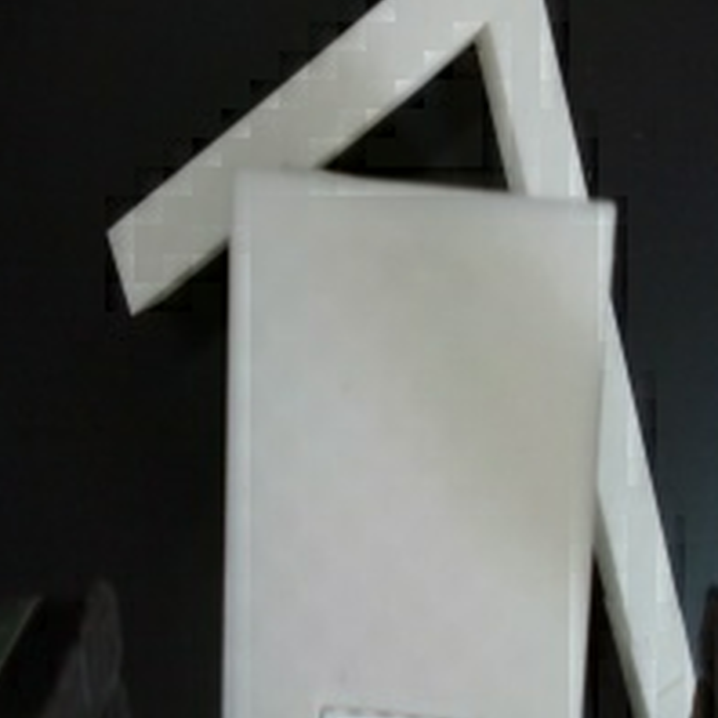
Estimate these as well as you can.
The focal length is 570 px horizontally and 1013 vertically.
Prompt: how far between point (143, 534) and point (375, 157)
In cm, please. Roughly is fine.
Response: I'd say 14 centimeters.

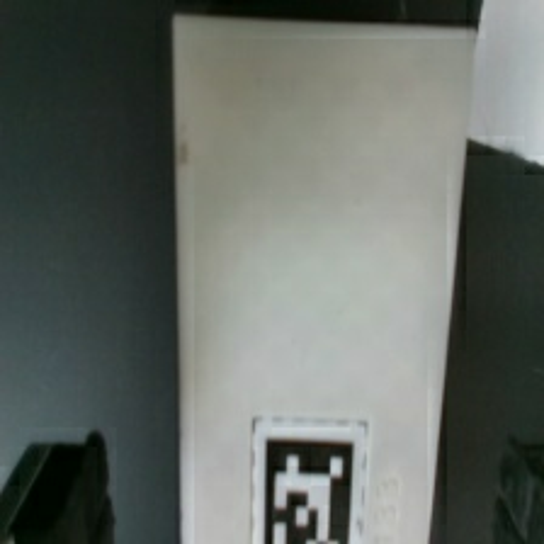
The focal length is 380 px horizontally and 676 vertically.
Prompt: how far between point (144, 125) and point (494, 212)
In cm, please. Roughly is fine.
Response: I'd say 10 centimeters.

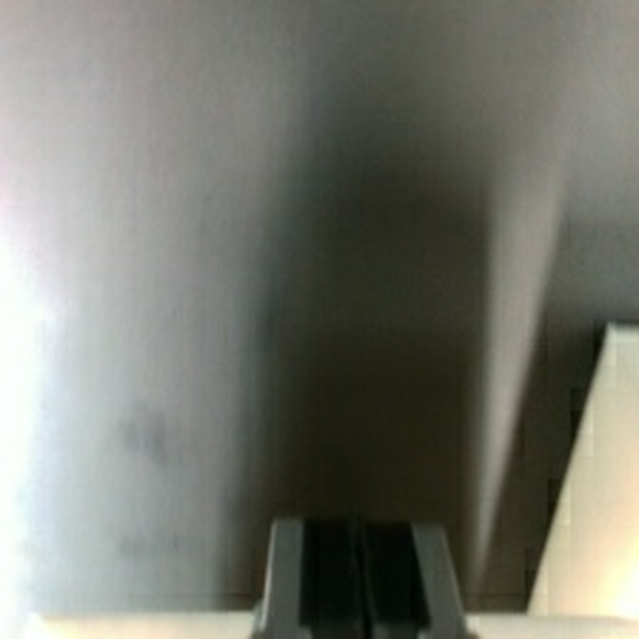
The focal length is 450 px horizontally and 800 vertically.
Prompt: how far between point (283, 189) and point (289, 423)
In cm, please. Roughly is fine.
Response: I'd say 4 centimeters.

